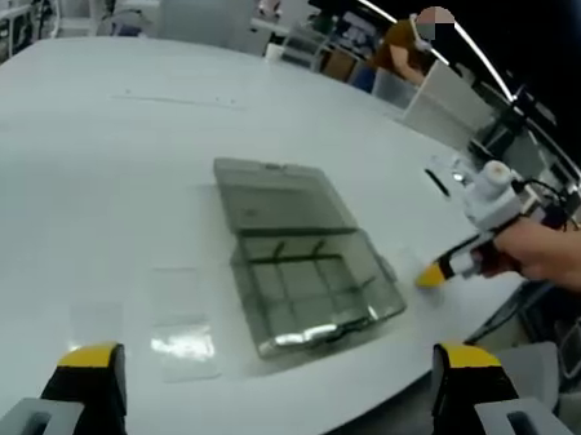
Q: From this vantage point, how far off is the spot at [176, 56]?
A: 70.2 centimeters
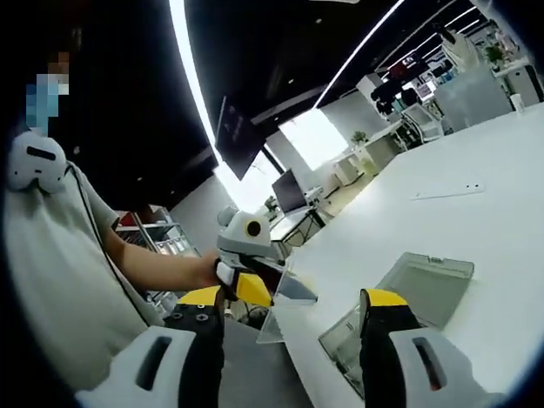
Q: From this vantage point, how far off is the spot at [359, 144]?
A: 397.4 centimeters
